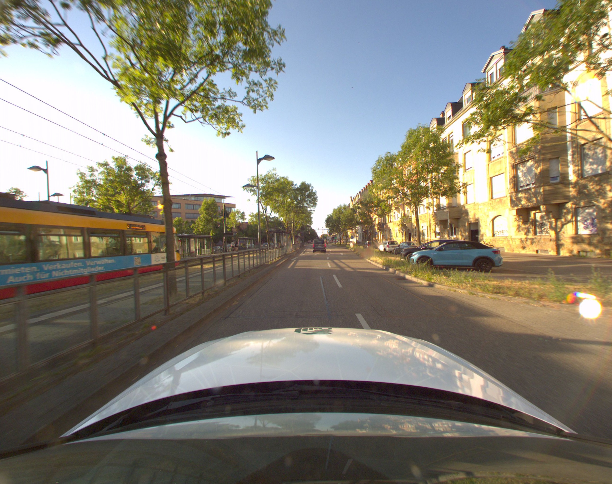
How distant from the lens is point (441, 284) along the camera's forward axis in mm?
7348

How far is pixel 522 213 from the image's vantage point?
18085 mm

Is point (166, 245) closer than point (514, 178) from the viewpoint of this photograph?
Yes

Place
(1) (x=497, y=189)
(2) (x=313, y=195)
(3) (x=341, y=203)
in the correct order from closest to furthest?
1. (1) (x=497, y=189)
2. (2) (x=313, y=195)
3. (3) (x=341, y=203)

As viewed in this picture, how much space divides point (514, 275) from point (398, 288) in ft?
22.2

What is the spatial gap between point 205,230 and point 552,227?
57441 millimetres

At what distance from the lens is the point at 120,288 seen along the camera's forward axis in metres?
8.71

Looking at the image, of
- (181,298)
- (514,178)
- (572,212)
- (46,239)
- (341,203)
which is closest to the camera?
(181,298)

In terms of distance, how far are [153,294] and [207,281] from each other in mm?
2015

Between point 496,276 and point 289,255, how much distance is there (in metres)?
15.9

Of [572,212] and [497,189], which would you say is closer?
[572,212]

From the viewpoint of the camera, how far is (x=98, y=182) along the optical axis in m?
16.4

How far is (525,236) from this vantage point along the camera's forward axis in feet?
60.7

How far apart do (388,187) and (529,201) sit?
35.2ft

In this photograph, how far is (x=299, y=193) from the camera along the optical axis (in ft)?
101

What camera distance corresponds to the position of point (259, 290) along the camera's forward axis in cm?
706

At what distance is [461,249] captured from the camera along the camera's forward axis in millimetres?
11791

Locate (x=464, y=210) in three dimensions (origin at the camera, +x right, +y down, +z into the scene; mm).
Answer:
(17273, -3368, 25704)

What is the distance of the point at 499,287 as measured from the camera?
640 cm

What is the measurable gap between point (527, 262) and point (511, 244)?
24.3 feet

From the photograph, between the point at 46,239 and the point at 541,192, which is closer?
the point at 46,239

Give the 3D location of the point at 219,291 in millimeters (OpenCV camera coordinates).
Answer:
(-2442, 1363, 6185)

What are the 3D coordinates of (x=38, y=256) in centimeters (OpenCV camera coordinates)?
(-913, 52, 770)
